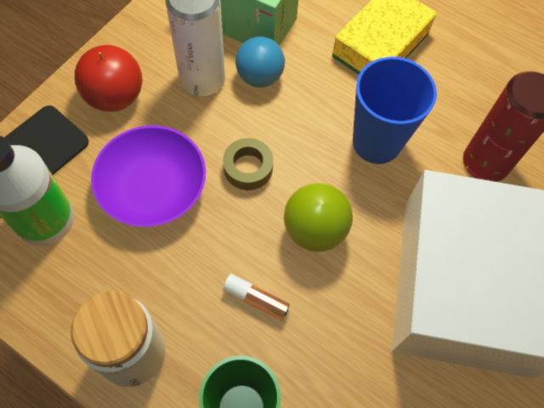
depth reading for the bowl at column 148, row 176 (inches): 25.4
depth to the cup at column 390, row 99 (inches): 25.5
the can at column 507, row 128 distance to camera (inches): 22.3
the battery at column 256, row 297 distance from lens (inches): 22.8
